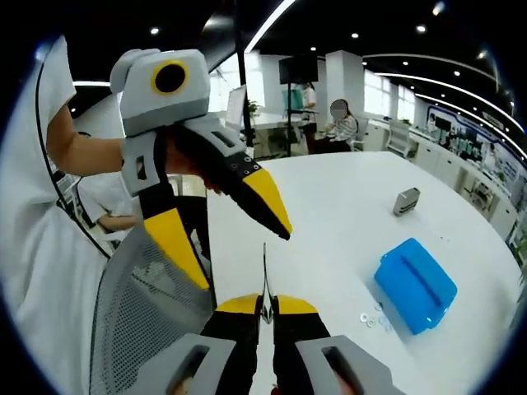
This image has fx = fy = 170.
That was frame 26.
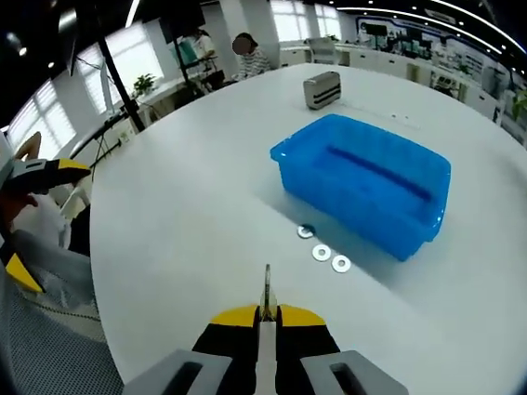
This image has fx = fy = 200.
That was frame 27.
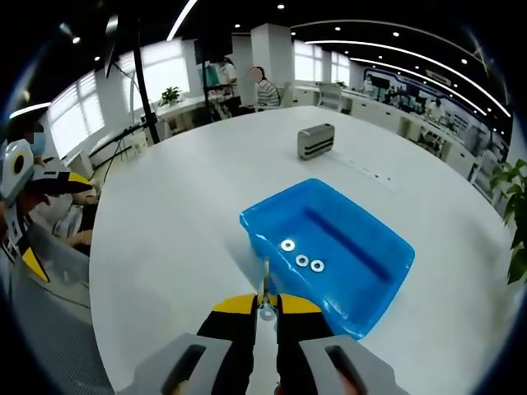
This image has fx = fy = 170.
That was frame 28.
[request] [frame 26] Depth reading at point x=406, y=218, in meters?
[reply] 0.379 metres
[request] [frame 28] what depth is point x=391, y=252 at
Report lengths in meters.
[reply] 0.155 metres
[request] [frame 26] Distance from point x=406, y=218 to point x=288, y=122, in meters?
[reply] 1.640 metres
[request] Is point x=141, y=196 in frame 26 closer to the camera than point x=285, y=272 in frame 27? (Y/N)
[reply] Y
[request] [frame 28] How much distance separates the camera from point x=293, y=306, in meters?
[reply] 0.084 metres
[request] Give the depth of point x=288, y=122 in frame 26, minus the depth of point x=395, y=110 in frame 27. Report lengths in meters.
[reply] 1.351 metres
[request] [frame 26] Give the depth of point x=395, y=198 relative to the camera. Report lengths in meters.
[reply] 0.461 metres
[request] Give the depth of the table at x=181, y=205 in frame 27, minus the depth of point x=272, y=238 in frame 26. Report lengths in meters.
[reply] -0.127 metres
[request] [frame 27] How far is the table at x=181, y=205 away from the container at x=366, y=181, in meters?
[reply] 0.229 metres
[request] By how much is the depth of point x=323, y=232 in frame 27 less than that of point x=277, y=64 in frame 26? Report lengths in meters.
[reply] 2.888 metres
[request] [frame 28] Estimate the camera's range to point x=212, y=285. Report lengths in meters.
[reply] 0.176 metres
